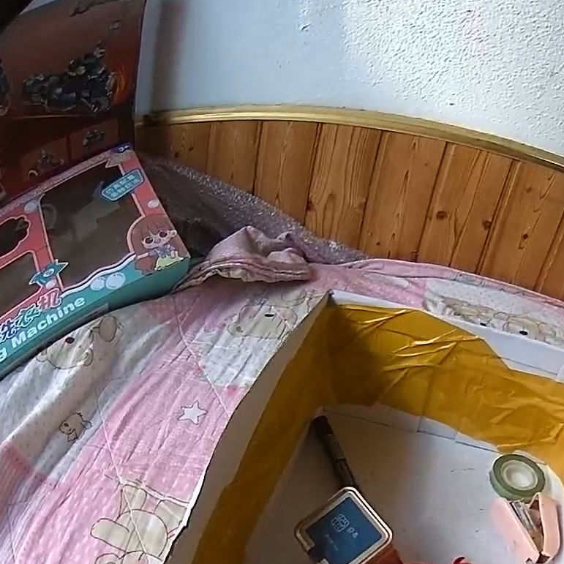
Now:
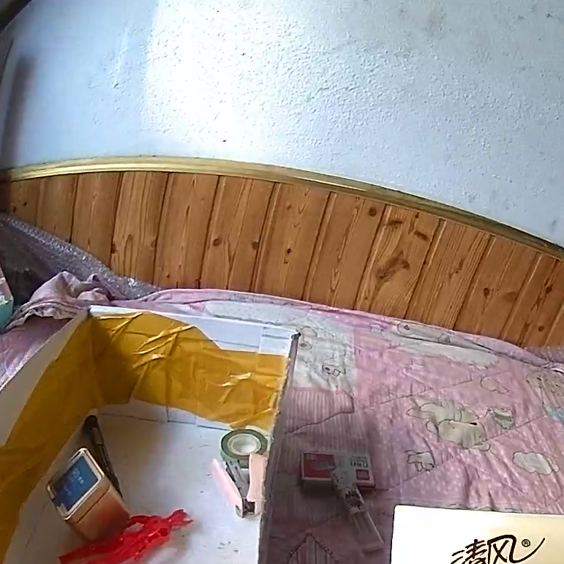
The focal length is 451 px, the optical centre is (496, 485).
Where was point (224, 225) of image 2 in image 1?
[452, 198]
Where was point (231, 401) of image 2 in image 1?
[506, 423]
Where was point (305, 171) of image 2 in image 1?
[549, 153]
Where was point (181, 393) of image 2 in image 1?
[443, 405]
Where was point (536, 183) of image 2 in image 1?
out of view
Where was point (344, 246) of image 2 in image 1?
out of view
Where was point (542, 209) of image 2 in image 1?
out of view
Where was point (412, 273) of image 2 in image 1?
out of view
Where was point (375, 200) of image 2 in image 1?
out of view
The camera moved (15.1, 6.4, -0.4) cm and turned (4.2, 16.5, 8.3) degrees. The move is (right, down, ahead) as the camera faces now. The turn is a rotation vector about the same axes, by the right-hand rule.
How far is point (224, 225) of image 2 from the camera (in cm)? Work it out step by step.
Match in image 1: (452, 198)
Lens distortion: too large to triangulate
Estimated depth ≈ 51.6 cm
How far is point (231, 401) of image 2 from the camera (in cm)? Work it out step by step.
Match in image 1: (506, 423)
Lens distortion: too large to triangulate
Estimated depth ≈ 38.0 cm
